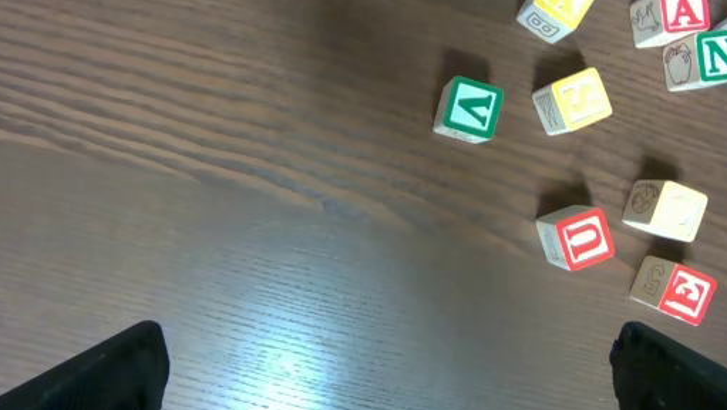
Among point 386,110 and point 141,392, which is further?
point 386,110

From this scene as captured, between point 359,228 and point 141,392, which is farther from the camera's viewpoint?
point 359,228

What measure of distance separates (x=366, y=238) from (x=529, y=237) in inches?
4.15

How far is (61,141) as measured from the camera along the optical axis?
0.284 meters

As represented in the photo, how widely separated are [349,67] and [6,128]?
0.209m

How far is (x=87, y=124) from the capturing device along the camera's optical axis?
28.4cm

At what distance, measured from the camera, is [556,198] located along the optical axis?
0.963ft

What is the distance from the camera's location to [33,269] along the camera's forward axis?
0.945 feet

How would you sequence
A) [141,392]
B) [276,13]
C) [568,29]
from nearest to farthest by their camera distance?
1. [141,392]
2. [568,29]
3. [276,13]

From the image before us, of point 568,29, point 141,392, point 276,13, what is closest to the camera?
point 141,392

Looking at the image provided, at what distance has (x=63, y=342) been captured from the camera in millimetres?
291

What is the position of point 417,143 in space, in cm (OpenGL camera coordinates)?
(3.4, 3.9, -28.9)

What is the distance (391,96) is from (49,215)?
0.723ft

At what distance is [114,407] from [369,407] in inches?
9.25

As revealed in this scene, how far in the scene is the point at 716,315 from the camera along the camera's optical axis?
300mm

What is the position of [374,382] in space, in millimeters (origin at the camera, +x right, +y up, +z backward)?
(7, -112, -297)

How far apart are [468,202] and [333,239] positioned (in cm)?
8.9

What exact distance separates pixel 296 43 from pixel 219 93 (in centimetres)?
5.6

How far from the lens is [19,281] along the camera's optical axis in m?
0.288

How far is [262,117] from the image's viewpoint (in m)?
0.286

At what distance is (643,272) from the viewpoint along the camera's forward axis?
0.291 meters

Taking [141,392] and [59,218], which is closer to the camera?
[141,392]

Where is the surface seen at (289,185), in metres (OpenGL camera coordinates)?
(-0.045, 0.012, -0.289)
